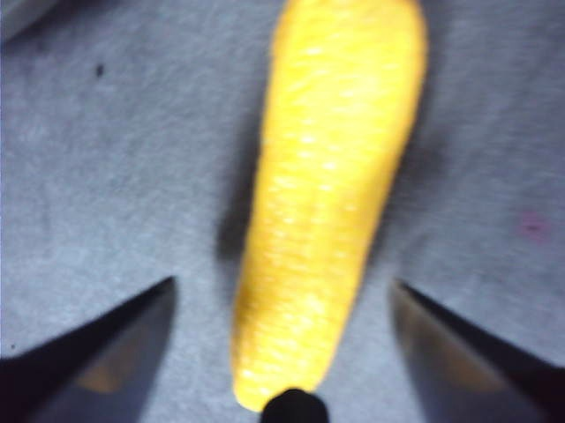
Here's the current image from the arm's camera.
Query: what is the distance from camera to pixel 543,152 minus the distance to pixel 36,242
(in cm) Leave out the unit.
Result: -2.5
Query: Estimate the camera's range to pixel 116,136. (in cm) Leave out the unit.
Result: 14.7
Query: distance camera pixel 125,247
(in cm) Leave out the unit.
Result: 15.4
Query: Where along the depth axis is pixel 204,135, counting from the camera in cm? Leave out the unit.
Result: 14.4
